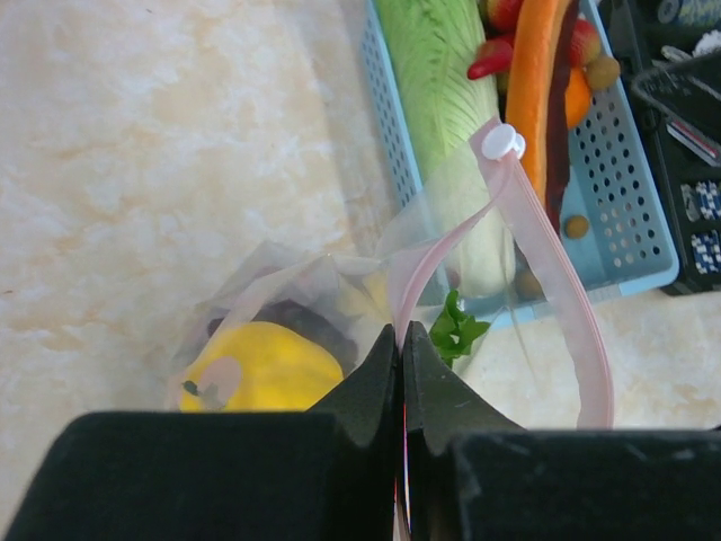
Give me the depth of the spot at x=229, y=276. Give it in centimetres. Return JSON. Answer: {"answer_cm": 40.1}
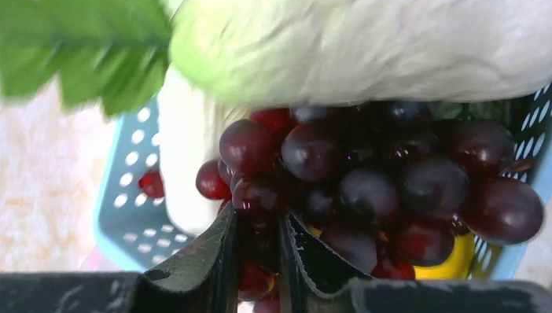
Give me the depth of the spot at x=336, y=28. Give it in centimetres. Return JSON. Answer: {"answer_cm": 8.8}
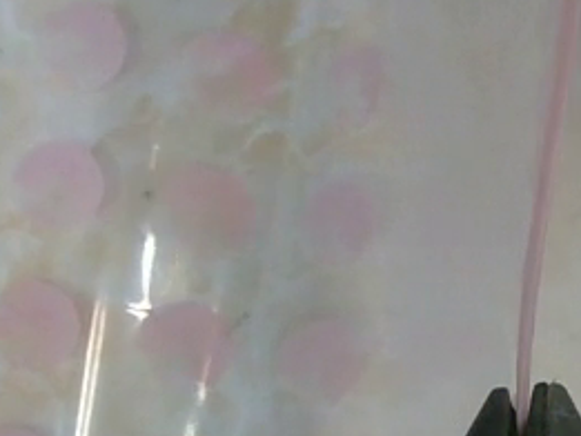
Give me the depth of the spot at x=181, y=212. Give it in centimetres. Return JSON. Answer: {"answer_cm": 29.4}
